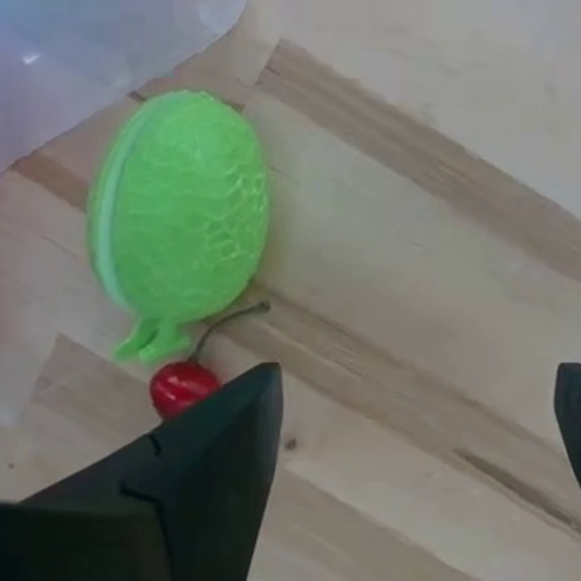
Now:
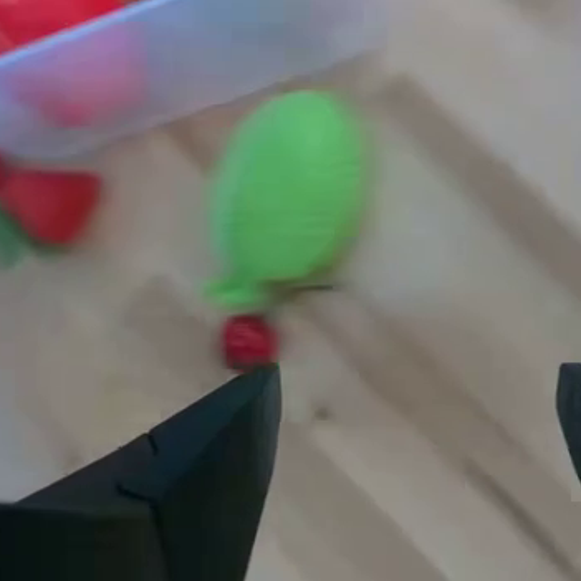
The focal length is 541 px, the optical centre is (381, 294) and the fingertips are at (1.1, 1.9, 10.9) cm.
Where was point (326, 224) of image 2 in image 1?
[243, 245]
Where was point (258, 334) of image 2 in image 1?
[194, 382]
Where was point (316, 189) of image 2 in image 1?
[216, 208]
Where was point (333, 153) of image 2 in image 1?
[230, 158]
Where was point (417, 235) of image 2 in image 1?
[345, 226]
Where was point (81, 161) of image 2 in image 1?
out of view
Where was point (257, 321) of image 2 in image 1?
[189, 366]
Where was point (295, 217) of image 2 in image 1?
[199, 247]
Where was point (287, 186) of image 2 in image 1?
[179, 213]
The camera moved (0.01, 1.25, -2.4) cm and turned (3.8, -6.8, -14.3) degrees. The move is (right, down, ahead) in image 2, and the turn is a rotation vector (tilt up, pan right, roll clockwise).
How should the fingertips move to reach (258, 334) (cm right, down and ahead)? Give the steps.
Same point in image 1: (194, 382)
Lens distortion: small
Corrected for the turn = (194, 382) rotated by (-3.8, 6.8, 14.3) degrees = (242, 375)
Parallax in y = 375 - 334 = 41 px
Pixels from centre = 375 - 294 = 81 px
Depth = (focal length * move down - pixels from centre * move ahead) / parallax = (541 * 1.25 - 81 * (-2.4)) / 41 = (676.25 - (-194.4)) / 41 = 870.65 / 41 = 21.2 cm
Right of the camera = (x - centre x) * depth / focal length = (258 - 381) * 21.2 / 541 = -4.8 cm
Down from the camera = (y - centre y) * depth / focal length = (334 - 294) * 21.2 / 541 = 1.6 cm
Offset = (right, down, depth) - fingertips = (-4.8, 1.6, 21.2) - (1.1, 1.9, 10.9) = (-5.9, -0.3, 10.3) cm
Between the fingers? no
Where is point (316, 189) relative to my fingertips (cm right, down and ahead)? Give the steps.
Same point in image 1: (216, 208)
Lens distortion: small
Corrected for the turn = (216, 208) rotated by (-3.8, 6.8, 14.3) degrees = (305, 217)
Parallax in y = 217 - 189 = 28 px
Pixels from centre = 217 - 294 = -77 px
Depth = (focal length * move down - pixels from centre * move ahead) / parallax = (541 * 1.25 - (-77) * (-2.4)) / 28 = (676.25 - 184.8) / 28 = 491.45 / 28 = 17.6 cm
Right of the camera = (x - centre x) * depth / focal length = (316 - 381) * 17.6 / 541 = -2.1 cm
Down from the camera = (y - centre y) * depth / focal length = (189 - 294) * 17.6 / 541 = -3.4 cm
Offset = (right, down, depth) - fingertips = (-2.1, -3.4, 17.6) - (1.1, 1.9, 10.9) = (-3.2, -5.3, 6.7) cm
Between the fingers? no
